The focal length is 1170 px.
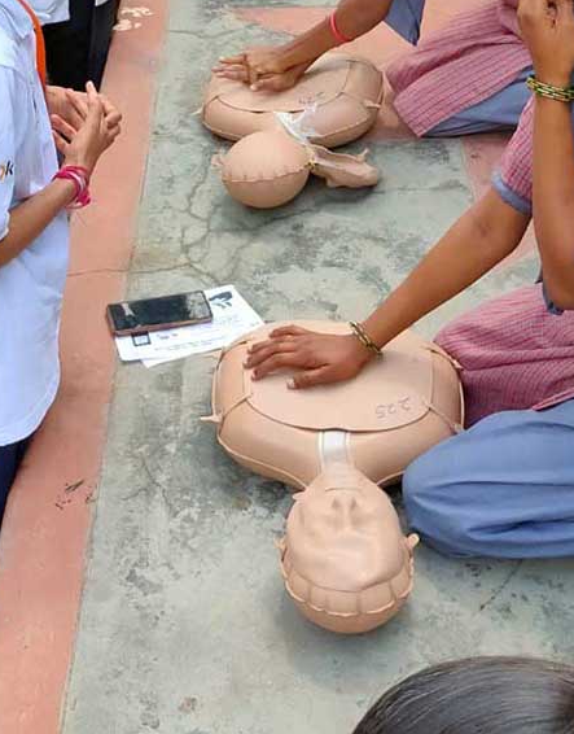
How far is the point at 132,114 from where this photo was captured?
12.4 ft

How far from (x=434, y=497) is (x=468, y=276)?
0.45m

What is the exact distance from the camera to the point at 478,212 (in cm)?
231

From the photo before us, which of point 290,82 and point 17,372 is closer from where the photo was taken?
point 17,372

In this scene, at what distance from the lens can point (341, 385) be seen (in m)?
2.45

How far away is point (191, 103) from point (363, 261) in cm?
106

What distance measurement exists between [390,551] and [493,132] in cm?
195

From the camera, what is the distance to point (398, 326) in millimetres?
2441

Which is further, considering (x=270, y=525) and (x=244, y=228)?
(x=244, y=228)

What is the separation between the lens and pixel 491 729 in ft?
3.54

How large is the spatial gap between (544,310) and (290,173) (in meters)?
1.01

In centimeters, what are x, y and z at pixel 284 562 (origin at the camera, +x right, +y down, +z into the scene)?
(0, 36, 214)

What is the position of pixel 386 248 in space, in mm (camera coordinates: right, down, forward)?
(271, -323, 3207)

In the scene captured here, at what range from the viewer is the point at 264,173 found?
10.5 feet

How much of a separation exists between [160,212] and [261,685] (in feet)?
5.47

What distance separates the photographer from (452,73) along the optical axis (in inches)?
142

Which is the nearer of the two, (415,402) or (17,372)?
(17,372)

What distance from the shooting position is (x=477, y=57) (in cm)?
359

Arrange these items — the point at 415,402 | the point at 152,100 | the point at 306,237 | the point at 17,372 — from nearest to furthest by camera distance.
1. the point at 17,372
2. the point at 415,402
3. the point at 306,237
4. the point at 152,100

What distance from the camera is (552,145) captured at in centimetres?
203

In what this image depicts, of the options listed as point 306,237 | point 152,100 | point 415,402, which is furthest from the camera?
point 152,100

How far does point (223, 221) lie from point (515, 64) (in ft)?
3.30

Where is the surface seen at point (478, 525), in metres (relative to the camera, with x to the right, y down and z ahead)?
(0.37, 0.30, 2.24)
